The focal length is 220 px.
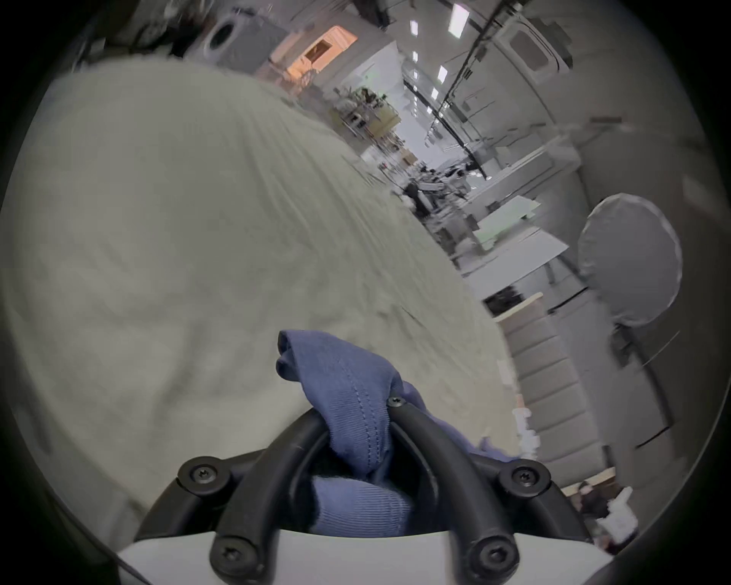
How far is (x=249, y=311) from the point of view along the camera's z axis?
175mm

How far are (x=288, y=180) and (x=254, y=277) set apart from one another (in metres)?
0.224

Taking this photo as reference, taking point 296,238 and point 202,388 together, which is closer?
point 202,388

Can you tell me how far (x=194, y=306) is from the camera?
0.451ft

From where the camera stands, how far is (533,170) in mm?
4214

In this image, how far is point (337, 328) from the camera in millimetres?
247

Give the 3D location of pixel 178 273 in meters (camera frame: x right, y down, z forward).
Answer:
(-0.156, -0.017, 0.135)

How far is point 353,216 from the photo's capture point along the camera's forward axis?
450mm

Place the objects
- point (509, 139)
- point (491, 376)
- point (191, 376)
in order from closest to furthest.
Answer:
point (191, 376) < point (491, 376) < point (509, 139)

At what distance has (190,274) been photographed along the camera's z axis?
0.144 m

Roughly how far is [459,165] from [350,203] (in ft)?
13.003

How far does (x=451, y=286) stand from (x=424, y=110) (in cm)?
765.6

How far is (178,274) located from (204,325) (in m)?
0.049

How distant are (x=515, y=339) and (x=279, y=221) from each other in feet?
4.562

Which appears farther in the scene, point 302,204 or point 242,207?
point 302,204

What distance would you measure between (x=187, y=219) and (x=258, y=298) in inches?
4.39

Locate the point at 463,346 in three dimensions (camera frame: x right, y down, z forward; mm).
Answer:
(277, 152, 564)

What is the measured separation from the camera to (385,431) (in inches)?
2.93

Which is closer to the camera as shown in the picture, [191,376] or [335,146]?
[191,376]

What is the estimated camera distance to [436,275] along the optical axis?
710mm

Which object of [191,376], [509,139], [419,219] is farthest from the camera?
[509,139]

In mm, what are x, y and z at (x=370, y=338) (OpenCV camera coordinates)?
(6, 59, 283)

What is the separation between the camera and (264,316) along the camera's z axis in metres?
0.184
